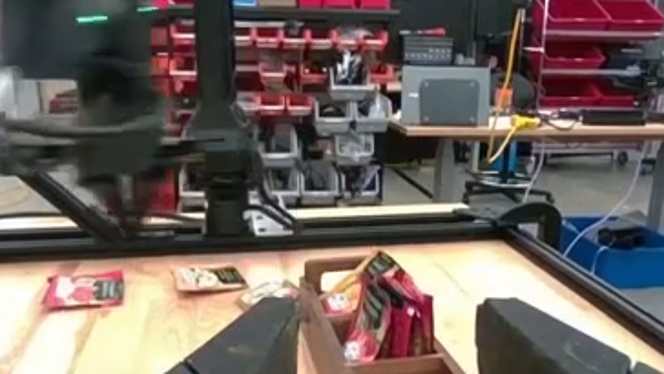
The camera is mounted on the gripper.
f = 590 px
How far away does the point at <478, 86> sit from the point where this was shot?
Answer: Roughly 2.103 m.
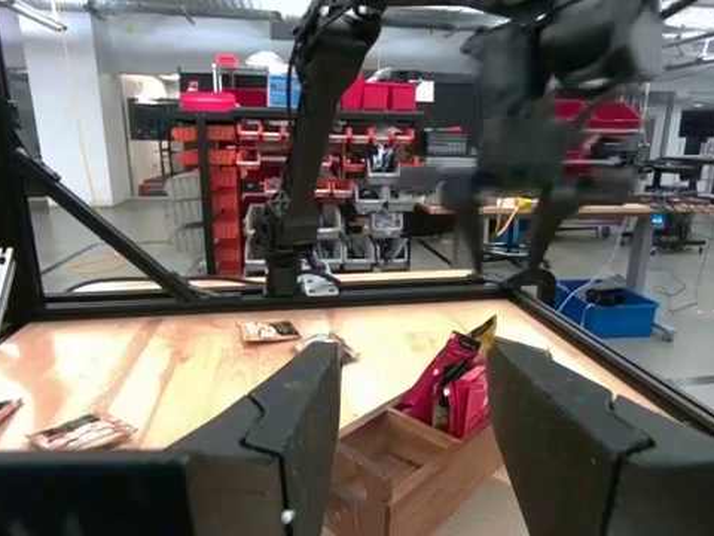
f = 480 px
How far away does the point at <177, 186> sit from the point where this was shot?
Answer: Roughly 2.666 m.
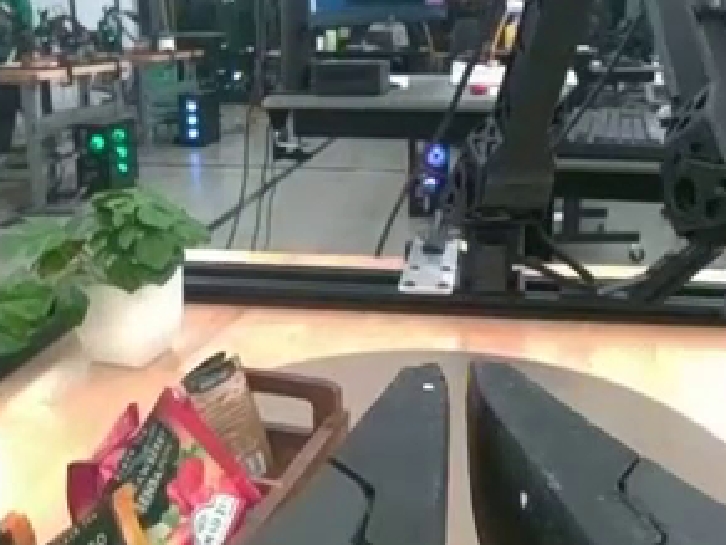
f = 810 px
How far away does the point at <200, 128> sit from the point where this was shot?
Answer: Roughly 4.694 m.
